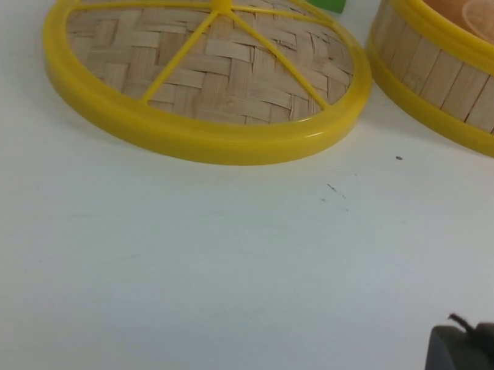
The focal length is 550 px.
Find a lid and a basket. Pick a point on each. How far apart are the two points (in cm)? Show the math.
Lid: pixel (218, 74), depth ~ 33.6 cm
Basket: pixel (493, 104), depth ~ 35.8 cm
Difference across the image ~ 17.7 cm
Depth difference = 35.8 - 33.6 = 2.2 cm
Distance = sqrt(difference across the image**2 + depth difference**2) = sqrt(17.7**2 + 2.2**2) = 17.8 cm
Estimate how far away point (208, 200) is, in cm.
29.8
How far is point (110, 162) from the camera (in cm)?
30.6
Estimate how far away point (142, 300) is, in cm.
24.6
